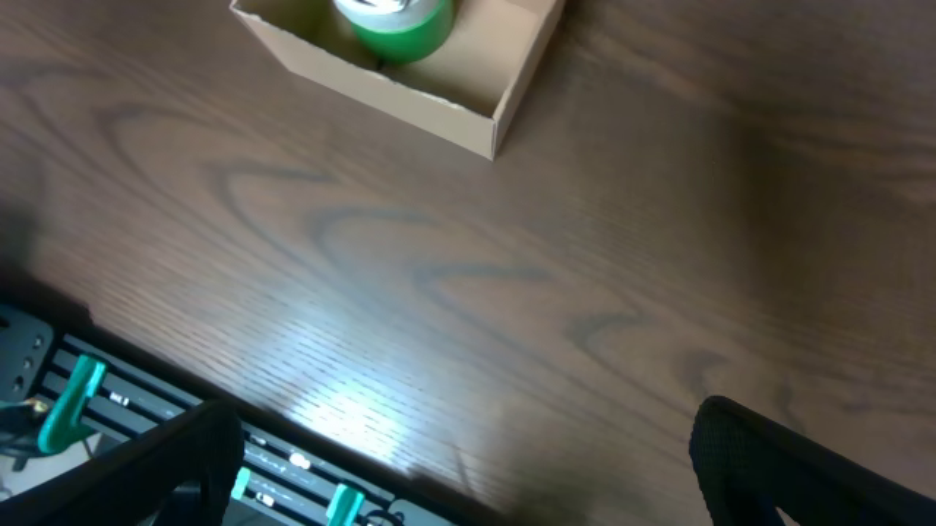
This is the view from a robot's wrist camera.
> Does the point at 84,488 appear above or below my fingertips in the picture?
In the picture, the point at 84,488 is below the fingertips.
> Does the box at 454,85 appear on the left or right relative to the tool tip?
My answer: left.
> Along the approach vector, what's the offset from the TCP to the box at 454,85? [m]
Still 0.348 m.
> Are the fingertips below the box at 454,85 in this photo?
Yes.
